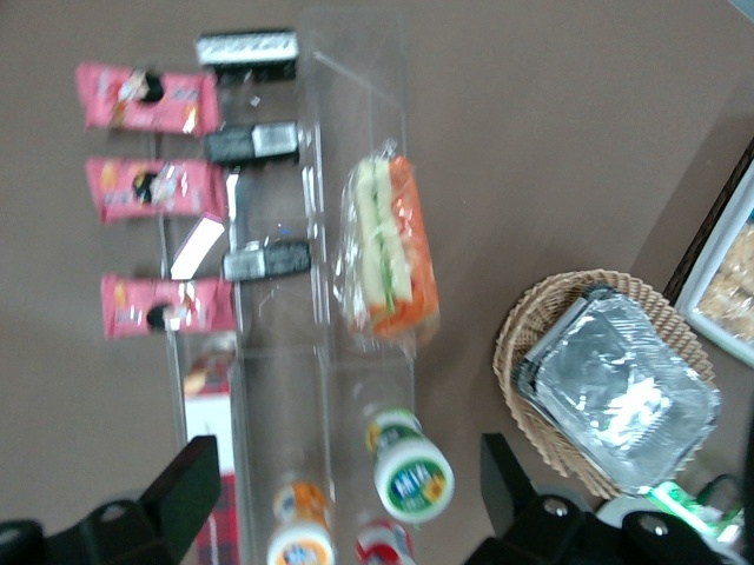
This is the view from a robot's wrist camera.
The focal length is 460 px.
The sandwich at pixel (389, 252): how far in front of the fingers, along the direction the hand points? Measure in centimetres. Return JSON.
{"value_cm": 15.9}

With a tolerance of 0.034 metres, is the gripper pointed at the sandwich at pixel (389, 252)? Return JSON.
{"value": false}

